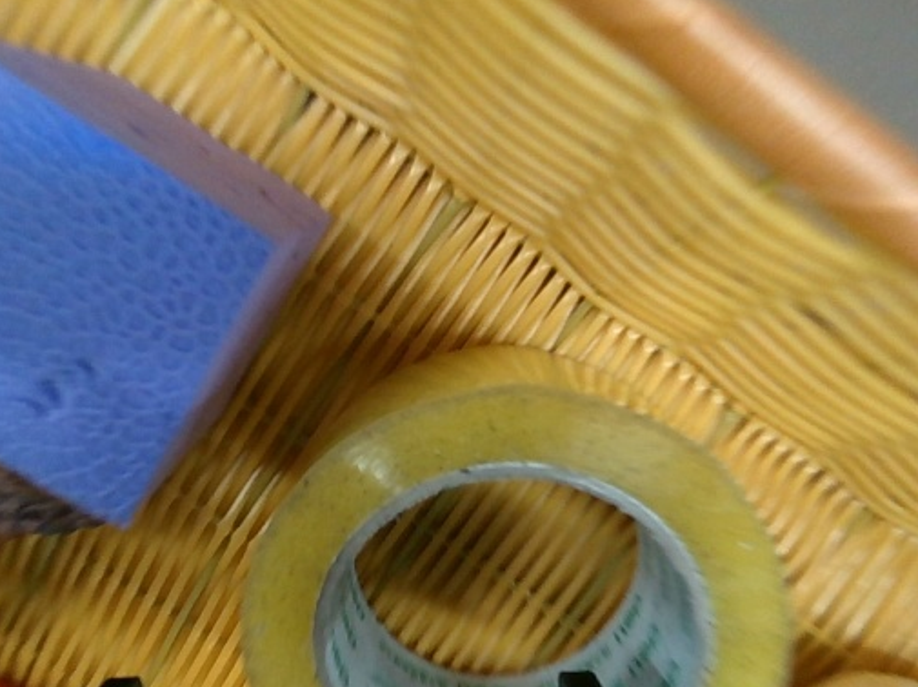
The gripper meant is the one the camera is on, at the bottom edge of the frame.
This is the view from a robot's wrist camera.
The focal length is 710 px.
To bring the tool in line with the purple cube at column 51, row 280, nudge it left.
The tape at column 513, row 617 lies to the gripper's right.
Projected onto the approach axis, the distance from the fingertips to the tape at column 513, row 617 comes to 2.0 cm.
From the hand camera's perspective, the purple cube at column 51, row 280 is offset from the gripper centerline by 8.8 cm up.
